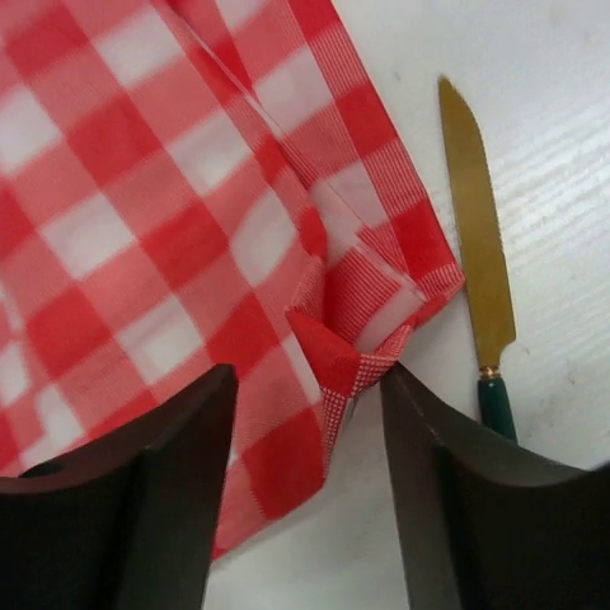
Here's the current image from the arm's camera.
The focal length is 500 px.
If the image were cropped to keep only x < width / 2, would the dark green handle be cut out?
A. no
B. yes
B

If the gripper swept sideways toward the dark green handle, which of its sides, left or right, would the gripper reach last, as seen from the camera?
A. left
B. right
B

If you stood in front of the camera facing into its lens, which hand would be on the side of the cloth at (177, 189): right or left?
A. right
B. left
A

